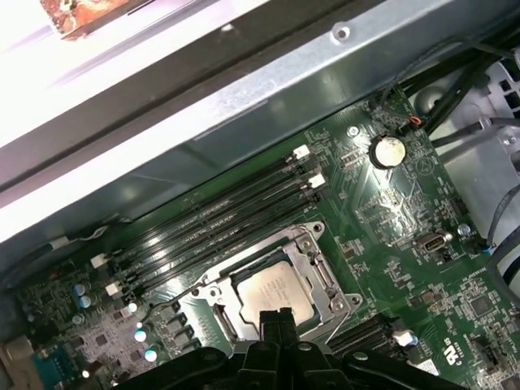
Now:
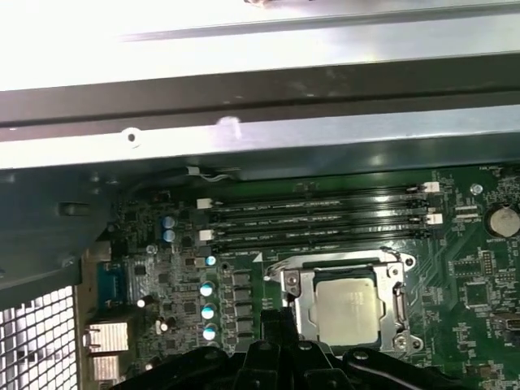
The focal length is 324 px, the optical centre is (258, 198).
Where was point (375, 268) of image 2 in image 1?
[285, 249]
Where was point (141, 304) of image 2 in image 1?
[86, 374]
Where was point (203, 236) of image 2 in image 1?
[110, 291]
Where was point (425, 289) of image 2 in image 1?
[343, 246]
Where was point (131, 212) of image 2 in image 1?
[45, 293]
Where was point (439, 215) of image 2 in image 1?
[319, 176]
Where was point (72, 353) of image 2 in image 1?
out of view
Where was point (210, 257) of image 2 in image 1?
[130, 305]
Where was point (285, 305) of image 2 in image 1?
[218, 317]
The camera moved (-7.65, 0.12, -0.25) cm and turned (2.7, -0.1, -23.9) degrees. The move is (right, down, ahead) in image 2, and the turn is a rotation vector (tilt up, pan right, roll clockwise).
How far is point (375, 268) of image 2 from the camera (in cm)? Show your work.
Match in image 1: (285, 249)
Lens distortion: small
Corrected for the turn = (285, 249) rotated by (-2.7, 0.1, 23.9) degrees = (259, 271)
Shift in x = 259 - 375 = -116 px
Pixels from centre = 259 - 258 = 1 px
Depth = (focal length * move right - pixels from centre * move ahead) / shift = (324 * (-7.65) - 1 * (-0.25)) / (-116) = (-2478.6 - (-0.25)) / (-116) = -2478.35 / (-116) = 21.4 cm
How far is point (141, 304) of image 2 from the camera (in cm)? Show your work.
Match in image 1: (86, 374)
Lens distortion: small
Corrected for the turn = (86, 374) rotated by (-2.7, 0.1, 23.9) degrees = (22, 306)
Shift in x = 22 - 141 = -119 px
Pixels from centre = 22 - 258 = -236 px
Depth = (focal length * move right - pixels from centre * move ahead) / shift = (324 * (-7.65) - (-236) * (-0.25)) / (-119) = (-2478.6 - 59) / (-119) = -2537.6 / (-119) = 21.3 cm
